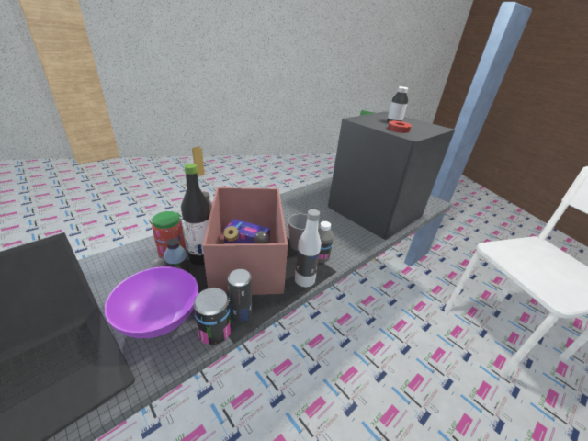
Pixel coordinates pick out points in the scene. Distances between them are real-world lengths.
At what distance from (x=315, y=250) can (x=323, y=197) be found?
1.840 feet

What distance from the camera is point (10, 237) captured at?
1.859 meters

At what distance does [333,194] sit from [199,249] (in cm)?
57.6

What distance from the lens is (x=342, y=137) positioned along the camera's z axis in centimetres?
103.6

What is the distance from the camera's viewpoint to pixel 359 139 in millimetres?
984

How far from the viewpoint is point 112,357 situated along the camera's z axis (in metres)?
0.593

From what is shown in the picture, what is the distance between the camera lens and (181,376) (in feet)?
1.924

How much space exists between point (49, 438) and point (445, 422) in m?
1.286

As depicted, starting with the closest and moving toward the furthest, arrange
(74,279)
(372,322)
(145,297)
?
1. (74,279)
2. (145,297)
3. (372,322)

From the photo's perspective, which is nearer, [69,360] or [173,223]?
[69,360]

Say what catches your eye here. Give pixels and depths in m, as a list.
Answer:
- jar [166, 231]: 0.794 m
- bottle [325, 242]: 0.864 m

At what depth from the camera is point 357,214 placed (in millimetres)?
1097

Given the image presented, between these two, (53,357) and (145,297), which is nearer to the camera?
(53,357)

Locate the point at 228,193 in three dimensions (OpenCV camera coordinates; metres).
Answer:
(-0.212, -0.088, 0.927)

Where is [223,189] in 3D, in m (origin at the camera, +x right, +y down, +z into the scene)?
(-0.225, -0.098, 0.918)

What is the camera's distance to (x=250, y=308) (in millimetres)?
692

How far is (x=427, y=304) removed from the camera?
1654mm

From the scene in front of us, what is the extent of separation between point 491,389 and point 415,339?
13.60 inches
